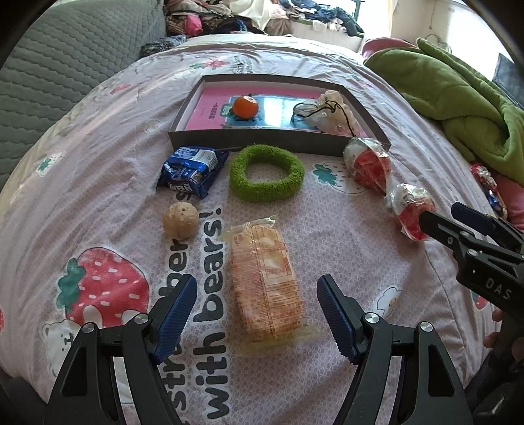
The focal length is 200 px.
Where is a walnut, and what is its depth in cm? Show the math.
Location: (181, 220)
Edge pixels: (180, 201), (180, 240)
Apparent size = 240 - 201 = 39 px
Real size: about 3.3 cm
Depth = focal length * real size / apparent size = 200 * 3.3 / 39 = 16.9 cm
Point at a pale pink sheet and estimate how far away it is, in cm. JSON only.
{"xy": [344, 229], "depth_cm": 17.2}
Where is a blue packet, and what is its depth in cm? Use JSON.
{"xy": [192, 170], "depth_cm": 18.3}
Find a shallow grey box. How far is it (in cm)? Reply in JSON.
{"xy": [229, 134], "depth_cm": 21.7}
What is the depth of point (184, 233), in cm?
15.8
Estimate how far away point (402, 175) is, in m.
0.231
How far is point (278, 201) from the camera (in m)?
0.187
